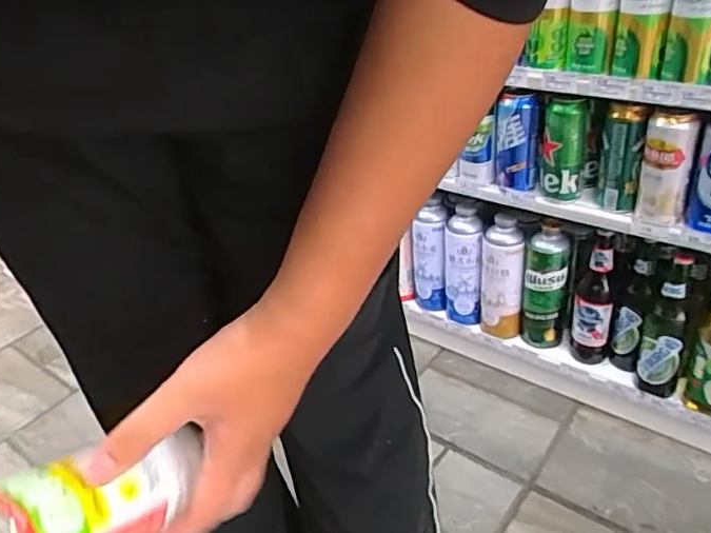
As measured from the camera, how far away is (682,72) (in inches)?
28.79

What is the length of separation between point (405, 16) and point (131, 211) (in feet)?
0.82

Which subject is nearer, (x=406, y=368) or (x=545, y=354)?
(x=406, y=368)

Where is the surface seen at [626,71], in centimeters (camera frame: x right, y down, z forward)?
(35.5, -25.6, 76.8)

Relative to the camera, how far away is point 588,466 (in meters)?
1.01

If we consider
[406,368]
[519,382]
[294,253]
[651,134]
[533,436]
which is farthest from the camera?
[519,382]

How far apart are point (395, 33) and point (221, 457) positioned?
0.26 m

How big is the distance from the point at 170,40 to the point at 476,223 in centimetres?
77.8

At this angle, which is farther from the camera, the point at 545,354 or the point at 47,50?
the point at 545,354

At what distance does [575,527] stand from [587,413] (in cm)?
25.6

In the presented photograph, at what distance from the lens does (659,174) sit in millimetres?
830

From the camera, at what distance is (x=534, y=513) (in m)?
0.94

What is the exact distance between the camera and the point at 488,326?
115.3cm

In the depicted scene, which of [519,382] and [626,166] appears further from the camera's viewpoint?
[519,382]

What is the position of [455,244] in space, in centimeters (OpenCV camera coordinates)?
(18.7, -4.0, 111.2)

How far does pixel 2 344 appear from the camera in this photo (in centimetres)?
148.6

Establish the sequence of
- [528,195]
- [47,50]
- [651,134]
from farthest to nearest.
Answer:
[528,195], [651,134], [47,50]

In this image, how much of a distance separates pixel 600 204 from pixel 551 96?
0.18 metres

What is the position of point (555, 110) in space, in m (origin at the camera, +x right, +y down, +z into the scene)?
(0.303, -0.237, 0.894)

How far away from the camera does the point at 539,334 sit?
109.4 centimetres

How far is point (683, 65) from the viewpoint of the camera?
729 mm

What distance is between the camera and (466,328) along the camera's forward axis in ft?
3.87

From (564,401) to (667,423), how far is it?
19.3 cm
